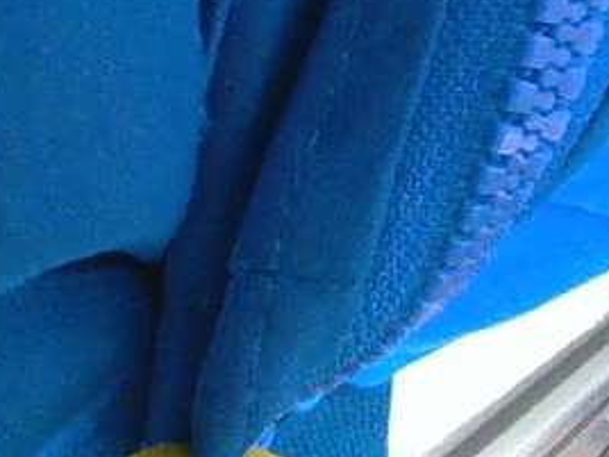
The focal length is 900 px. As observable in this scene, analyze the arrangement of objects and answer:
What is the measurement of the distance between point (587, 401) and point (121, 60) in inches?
11.32

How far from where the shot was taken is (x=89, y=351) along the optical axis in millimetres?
96

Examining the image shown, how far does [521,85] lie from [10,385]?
5.7cm

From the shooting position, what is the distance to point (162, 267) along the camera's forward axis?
101 millimetres

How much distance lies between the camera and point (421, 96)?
8.2cm

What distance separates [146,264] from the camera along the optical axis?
0.334 ft

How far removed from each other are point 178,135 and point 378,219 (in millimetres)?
21

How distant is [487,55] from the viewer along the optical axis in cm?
8.0

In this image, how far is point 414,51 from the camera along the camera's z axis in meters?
0.080

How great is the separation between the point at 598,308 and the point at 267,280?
253mm

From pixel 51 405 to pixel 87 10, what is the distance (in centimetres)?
4.2

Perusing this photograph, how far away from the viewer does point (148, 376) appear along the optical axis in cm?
10.2

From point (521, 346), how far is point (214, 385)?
196 millimetres

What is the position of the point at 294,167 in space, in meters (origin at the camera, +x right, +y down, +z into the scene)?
(-0.001, -0.006, 0.088)

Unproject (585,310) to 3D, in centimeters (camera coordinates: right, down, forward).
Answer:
(9.1, 2.6, 30.9)

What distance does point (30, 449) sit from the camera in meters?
0.092

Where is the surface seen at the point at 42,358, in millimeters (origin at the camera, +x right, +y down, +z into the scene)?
(-27, 14, 92)

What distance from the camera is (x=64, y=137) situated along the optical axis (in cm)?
8.0
